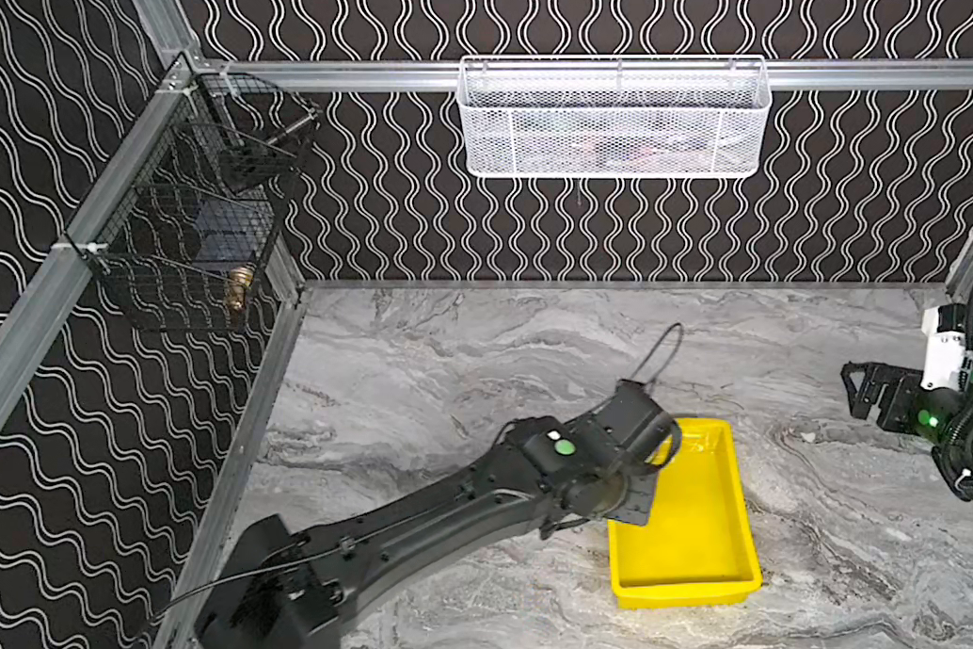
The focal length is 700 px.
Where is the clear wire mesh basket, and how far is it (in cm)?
(565, 109), 60.9 cm
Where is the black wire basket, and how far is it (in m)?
(190, 241), 0.940 m
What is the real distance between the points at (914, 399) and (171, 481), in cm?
92.0
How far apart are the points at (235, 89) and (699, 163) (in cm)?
62.8
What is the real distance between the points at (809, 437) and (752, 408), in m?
0.094
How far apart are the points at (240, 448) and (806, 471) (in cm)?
85.1
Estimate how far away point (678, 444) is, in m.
0.651
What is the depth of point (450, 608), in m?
0.881
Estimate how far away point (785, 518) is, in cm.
95.7
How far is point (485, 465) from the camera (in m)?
0.548
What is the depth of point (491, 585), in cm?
89.8
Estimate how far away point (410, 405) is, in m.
1.081
